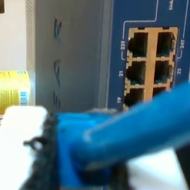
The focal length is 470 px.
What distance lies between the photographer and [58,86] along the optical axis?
33.4 cm

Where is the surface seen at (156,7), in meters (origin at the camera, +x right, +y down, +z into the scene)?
(0.028, -0.040, 0.220)

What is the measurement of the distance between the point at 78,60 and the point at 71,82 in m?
0.023

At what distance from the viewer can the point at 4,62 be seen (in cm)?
257.1

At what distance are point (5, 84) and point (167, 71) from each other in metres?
0.478

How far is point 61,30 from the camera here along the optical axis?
31.6 centimetres

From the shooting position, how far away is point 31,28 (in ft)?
1.523

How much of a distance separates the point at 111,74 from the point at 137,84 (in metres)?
0.015

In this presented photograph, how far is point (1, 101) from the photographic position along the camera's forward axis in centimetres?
68.1

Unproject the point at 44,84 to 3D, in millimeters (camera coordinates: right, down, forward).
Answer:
(-42, -9, 393)

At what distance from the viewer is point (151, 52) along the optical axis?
0.227 meters

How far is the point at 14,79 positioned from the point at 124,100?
1.564 ft

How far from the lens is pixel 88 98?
0.830ft

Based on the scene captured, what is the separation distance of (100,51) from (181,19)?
0.041 meters

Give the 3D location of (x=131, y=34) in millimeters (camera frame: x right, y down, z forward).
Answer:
(17, -28, 221)

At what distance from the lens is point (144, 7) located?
0.715 ft

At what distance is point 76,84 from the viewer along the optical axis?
27.9cm
